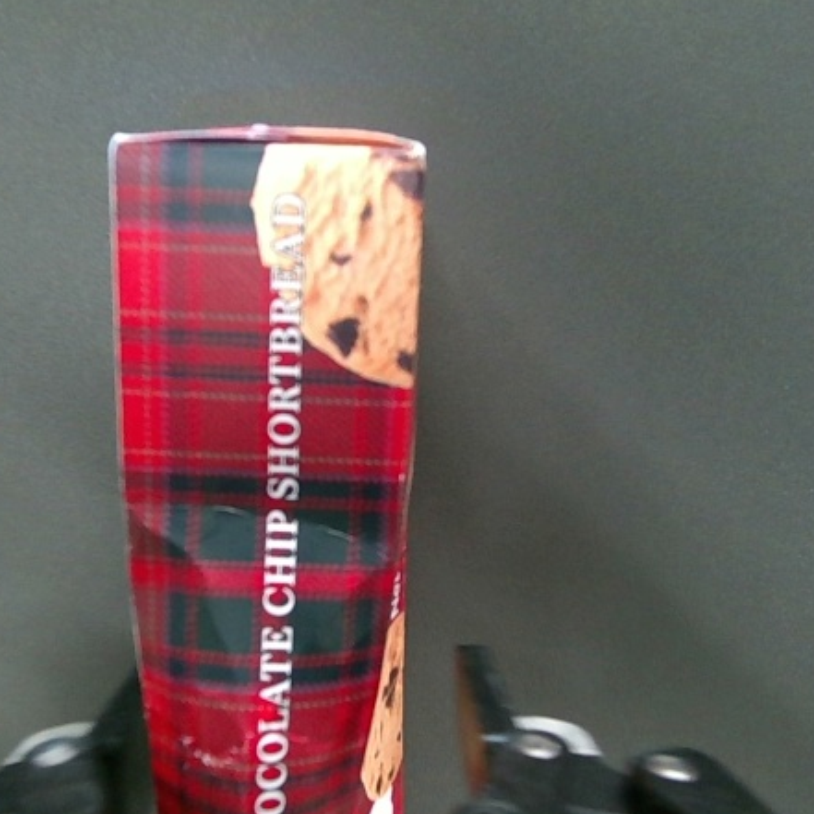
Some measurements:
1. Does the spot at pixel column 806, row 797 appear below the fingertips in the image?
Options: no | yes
yes
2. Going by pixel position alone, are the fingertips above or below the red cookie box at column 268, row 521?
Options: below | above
below
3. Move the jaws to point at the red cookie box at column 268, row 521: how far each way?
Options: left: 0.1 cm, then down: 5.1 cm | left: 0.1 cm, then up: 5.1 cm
left: 0.1 cm, then up: 5.1 cm
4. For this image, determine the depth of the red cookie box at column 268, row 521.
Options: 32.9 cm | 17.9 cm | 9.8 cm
9.8 cm
